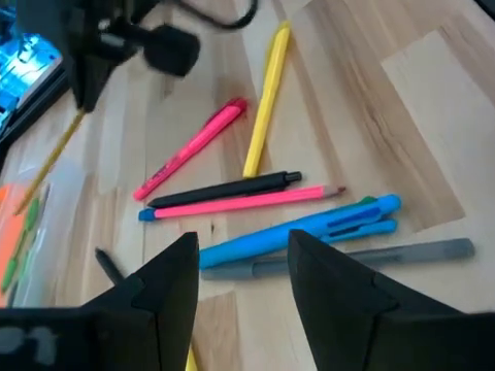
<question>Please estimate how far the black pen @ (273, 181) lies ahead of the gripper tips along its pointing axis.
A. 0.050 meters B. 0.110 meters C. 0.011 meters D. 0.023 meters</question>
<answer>B. 0.110 meters</answer>
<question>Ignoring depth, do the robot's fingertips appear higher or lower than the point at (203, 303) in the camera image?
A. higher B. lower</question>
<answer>A. higher</answer>
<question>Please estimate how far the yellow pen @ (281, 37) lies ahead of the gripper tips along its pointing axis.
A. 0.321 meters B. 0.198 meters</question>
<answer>B. 0.198 meters</answer>
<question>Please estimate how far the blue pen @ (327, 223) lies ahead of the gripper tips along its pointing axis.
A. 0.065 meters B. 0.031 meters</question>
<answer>A. 0.065 meters</answer>
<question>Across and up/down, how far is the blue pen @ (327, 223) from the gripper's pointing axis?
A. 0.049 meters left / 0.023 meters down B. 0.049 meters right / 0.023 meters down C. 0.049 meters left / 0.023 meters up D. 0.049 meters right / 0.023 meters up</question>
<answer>B. 0.049 meters right / 0.023 meters down</answer>
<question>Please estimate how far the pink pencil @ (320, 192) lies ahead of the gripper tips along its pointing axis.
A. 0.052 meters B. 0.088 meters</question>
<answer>B. 0.088 meters</answer>
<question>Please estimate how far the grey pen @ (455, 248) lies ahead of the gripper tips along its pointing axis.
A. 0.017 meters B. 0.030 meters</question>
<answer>B. 0.030 meters</answer>
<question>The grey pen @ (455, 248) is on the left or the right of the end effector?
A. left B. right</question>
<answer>B. right</answer>
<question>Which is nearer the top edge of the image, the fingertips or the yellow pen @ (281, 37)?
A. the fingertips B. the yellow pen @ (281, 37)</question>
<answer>B. the yellow pen @ (281, 37)</answer>
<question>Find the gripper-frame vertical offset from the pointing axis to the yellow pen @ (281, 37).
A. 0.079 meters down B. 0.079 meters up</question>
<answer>B. 0.079 meters up</answer>
